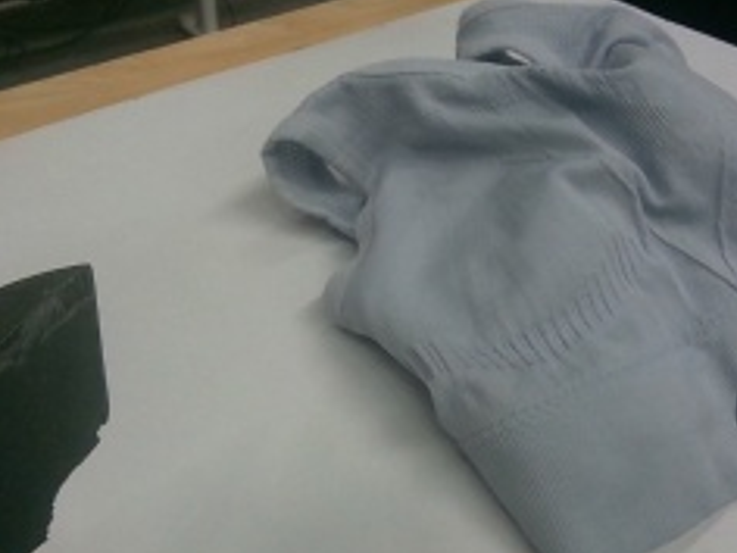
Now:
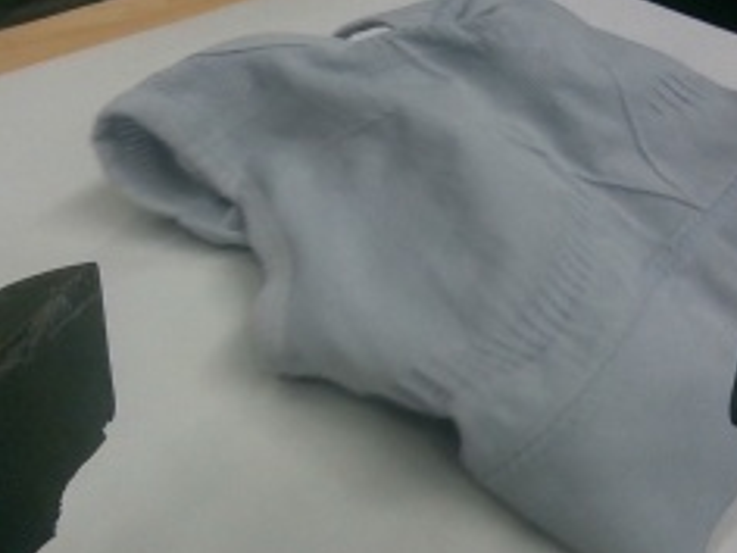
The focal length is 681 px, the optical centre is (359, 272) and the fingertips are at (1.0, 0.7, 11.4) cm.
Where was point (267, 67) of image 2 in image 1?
[401, 93]
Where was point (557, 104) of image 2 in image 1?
[656, 165]
